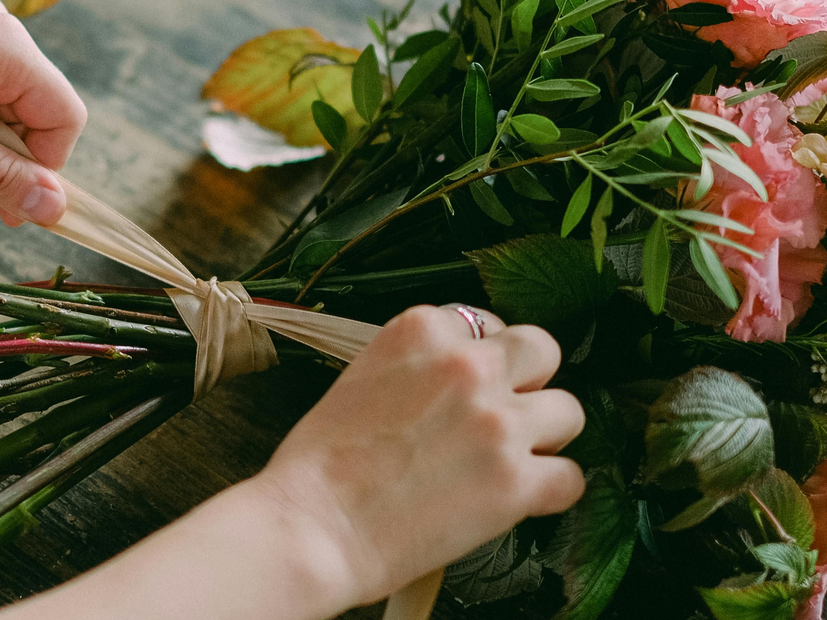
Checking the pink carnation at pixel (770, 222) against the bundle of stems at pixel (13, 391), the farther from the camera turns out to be the bundle of stems.
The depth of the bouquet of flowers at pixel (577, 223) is 21 in.
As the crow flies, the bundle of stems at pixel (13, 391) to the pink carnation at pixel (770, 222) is 10 in.
